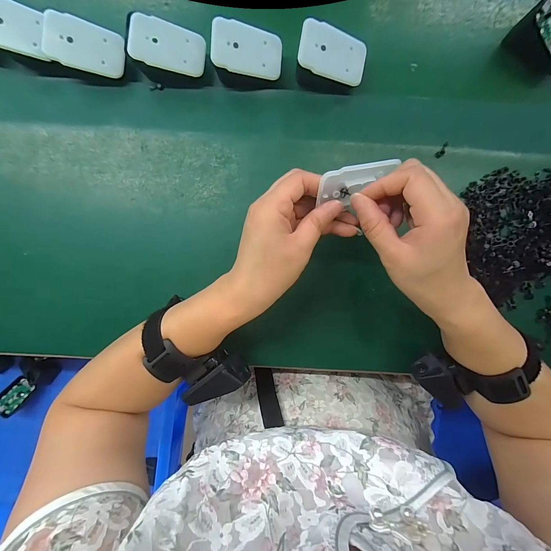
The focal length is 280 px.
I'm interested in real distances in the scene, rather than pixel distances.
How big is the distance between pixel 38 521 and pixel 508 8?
59.5 centimetres

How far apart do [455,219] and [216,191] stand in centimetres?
22.2

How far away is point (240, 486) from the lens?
0.646 feet

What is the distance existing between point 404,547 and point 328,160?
32.1cm

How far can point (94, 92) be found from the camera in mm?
296

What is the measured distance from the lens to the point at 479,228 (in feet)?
0.978

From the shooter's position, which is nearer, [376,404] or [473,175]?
[473,175]

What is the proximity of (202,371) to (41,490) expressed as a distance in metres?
0.131

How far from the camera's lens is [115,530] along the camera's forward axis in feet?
0.555

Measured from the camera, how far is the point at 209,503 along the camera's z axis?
182 millimetres

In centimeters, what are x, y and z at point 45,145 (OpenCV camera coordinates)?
(-24.0, -13.5, 29.0)

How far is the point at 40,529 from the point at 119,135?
32.4 cm

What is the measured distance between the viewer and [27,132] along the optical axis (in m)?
0.290

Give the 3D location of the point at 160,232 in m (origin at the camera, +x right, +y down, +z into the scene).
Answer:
(-0.123, -0.046, 0.299)

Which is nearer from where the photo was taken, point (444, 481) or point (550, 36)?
point (444, 481)

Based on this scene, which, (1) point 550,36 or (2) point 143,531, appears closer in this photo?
(2) point 143,531

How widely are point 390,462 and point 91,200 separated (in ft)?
1.237

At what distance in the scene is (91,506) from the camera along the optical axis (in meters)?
0.175

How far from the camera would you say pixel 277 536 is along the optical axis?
0.171m

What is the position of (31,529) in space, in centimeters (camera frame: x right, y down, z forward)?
(-14.4, 15.0, 16.5)

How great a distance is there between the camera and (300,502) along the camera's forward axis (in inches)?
7.77

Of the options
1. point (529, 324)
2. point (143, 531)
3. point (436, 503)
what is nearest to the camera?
point (143, 531)

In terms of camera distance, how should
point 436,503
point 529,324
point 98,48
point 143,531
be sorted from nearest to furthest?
point 143,531 < point 436,503 < point 98,48 < point 529,324
